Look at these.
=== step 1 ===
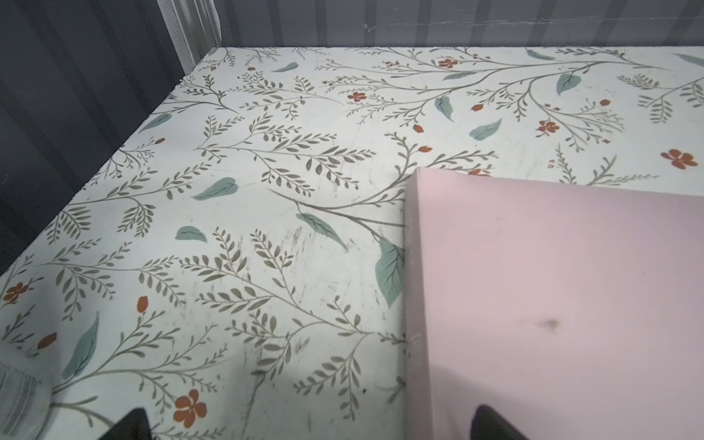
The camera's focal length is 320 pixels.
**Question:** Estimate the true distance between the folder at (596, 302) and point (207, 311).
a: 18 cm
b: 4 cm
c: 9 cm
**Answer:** a

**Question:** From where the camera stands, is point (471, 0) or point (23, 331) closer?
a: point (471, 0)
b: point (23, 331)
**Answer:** b

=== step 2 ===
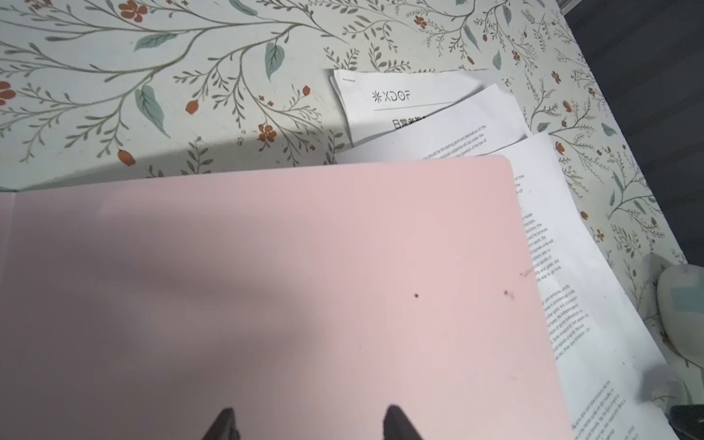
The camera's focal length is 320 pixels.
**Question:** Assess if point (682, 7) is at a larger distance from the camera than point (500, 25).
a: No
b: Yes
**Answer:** b

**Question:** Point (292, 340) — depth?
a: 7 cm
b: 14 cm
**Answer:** b

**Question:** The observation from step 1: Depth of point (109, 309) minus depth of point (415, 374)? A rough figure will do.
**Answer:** 3 cm

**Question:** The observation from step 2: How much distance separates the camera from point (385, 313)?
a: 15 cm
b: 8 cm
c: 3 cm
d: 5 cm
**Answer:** a

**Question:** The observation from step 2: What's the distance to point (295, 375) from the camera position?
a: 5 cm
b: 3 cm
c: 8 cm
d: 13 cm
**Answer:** d

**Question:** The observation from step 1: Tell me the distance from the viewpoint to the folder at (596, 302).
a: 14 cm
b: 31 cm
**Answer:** a

